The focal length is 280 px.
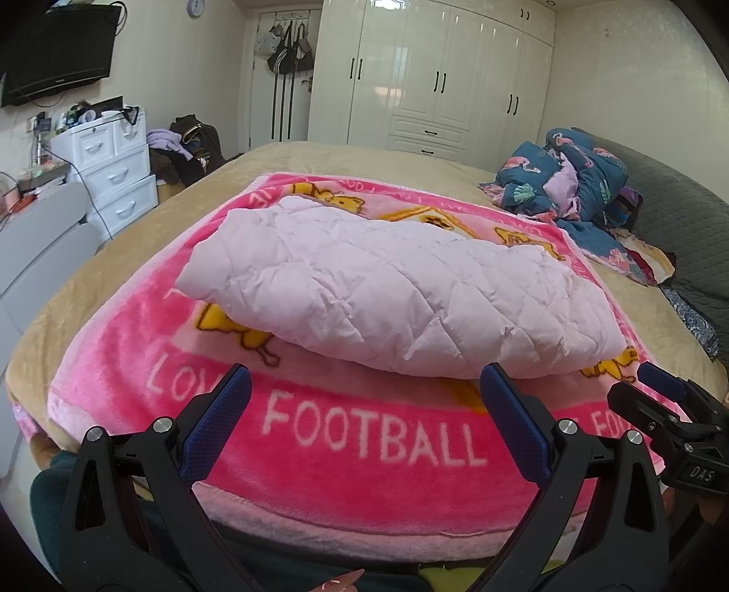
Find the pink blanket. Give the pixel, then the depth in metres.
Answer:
(365, 437), 0.244 metres

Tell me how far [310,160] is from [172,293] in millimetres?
1029

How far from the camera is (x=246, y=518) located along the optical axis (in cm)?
16.1

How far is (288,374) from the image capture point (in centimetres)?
28.8

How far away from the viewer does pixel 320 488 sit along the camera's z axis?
0.196 metres

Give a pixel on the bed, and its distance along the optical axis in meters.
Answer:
[319, 160], 1.194 meters

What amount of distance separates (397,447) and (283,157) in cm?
129.1

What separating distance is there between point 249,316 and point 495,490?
29.5 cm

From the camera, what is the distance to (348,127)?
2391 millimetres

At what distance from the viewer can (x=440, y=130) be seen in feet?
7.807

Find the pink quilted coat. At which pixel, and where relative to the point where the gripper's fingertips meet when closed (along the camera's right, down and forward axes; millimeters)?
[397, 292], offset (32, -33, 138)

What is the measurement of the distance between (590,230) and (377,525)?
1211 mm

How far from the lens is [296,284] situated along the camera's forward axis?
0.256m

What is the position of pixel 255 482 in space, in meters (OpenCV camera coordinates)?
(-0.093, 0.167, 0.187)

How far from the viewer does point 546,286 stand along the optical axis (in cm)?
34.6

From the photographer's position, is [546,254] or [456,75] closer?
[546,254]

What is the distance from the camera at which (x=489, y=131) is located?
2336 millimetres

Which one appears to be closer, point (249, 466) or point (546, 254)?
point (249, 466)

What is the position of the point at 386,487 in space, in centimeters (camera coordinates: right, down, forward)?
(2.0, 17.6, 20.5)

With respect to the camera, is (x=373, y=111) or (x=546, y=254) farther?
(x=373, y=111)
